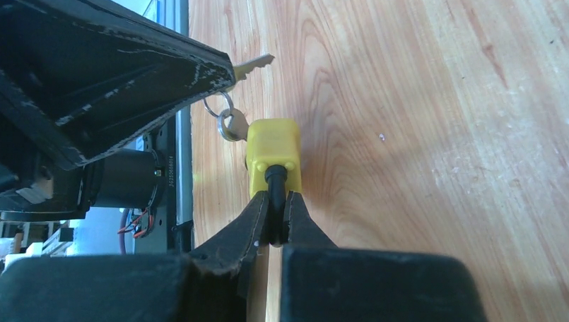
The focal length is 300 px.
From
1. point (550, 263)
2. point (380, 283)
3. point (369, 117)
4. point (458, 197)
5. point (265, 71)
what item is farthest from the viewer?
point (265, 71)

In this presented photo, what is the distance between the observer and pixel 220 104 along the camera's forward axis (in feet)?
0.893

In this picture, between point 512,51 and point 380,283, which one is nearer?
point 380,283

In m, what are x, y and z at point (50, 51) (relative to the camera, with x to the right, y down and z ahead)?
(-0.083, -0.039, 0.108)

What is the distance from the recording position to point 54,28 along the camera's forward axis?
10.3 centimetres

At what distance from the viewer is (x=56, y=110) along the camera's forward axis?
116 mm

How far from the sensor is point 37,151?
0.384ft

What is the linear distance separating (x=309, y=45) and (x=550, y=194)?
0.150m

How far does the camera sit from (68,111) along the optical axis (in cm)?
11.9

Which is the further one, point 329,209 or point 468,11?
point 329,209

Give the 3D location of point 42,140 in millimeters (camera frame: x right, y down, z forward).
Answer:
(-93, -8, 116)

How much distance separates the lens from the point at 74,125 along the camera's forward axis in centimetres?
12.2

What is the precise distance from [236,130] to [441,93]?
10.6cm

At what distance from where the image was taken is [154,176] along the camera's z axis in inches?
12.34

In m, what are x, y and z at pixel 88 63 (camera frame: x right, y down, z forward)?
(-0.075, -0.038, 0.116)

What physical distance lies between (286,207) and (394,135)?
0.220ft

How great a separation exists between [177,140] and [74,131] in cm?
20.3

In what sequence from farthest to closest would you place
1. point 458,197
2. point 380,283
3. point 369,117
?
point 369,117, point 458,197, point 380,283

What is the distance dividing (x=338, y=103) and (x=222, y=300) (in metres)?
0.142

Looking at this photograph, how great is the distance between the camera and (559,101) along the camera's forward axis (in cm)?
10.3

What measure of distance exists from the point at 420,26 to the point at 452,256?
106mm

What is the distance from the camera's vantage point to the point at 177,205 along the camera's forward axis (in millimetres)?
304

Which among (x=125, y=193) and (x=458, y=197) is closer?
(x=458, y=197)
